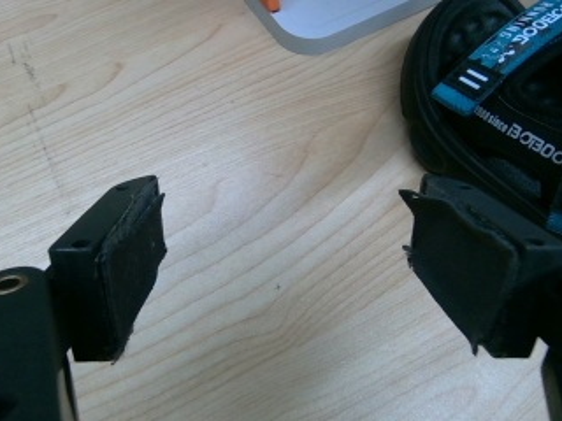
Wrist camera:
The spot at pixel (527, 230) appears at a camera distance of 78mm.
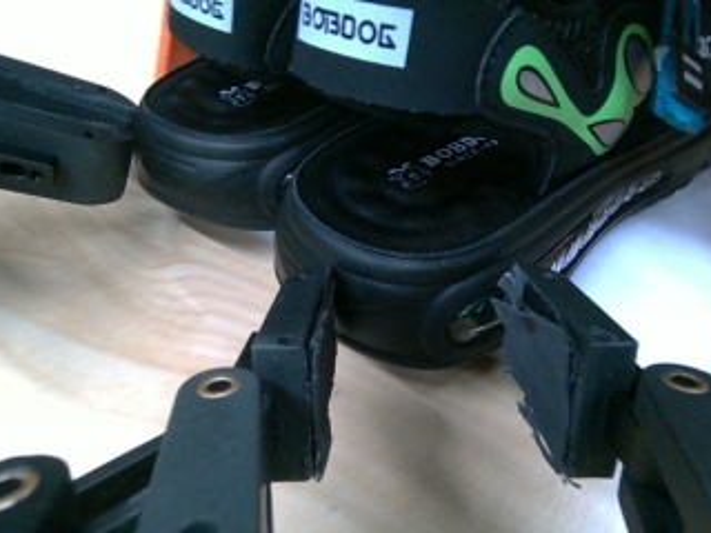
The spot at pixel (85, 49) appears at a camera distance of 292mm.
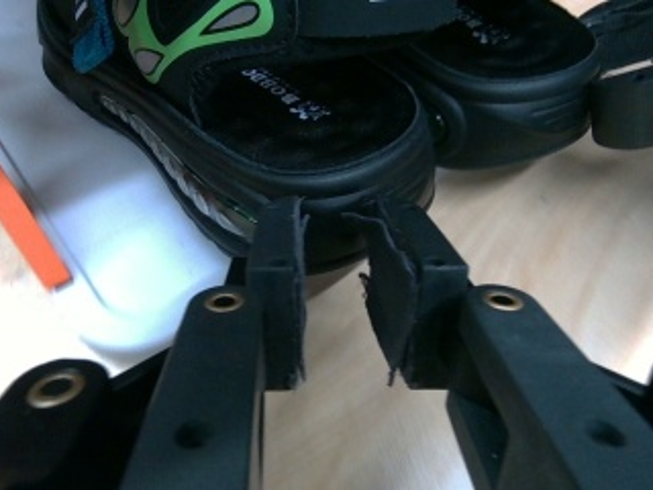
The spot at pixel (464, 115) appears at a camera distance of 136mm.
